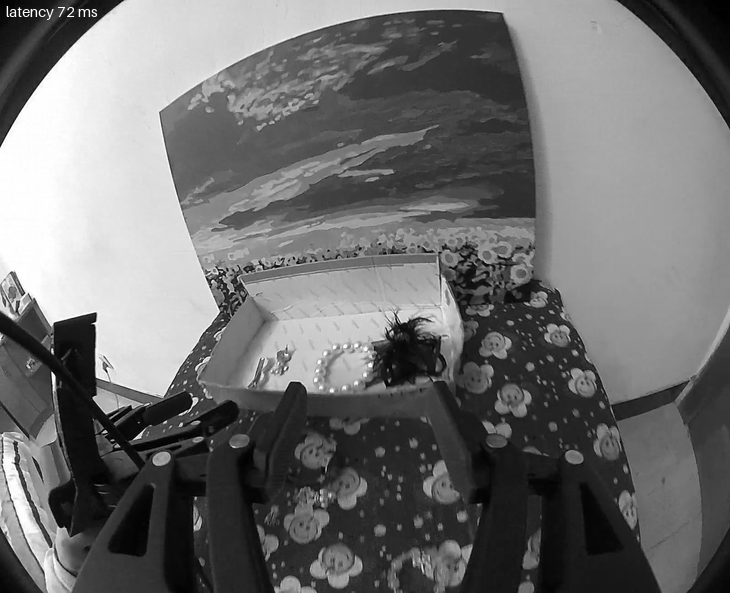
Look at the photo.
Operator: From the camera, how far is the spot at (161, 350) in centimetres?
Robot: 67.9 centimetres or so.
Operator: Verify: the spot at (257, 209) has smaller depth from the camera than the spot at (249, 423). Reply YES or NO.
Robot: NO
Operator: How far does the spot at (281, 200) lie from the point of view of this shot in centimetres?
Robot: Estimated at 32.3 centimetres.
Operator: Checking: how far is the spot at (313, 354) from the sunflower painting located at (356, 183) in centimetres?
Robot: Somewhere around 21.3 centimetres.
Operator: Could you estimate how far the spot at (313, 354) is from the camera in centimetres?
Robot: About 34.3 centimetres from the camera.
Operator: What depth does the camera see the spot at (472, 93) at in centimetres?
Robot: Estimated at 21.6 centimetres.
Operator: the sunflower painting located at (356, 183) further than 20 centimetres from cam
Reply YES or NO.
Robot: YES
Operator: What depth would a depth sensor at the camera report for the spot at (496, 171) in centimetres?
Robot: 26.1 centimetres from the camera.
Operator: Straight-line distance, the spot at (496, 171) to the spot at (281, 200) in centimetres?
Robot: Best guess: 26.2 centimetres.
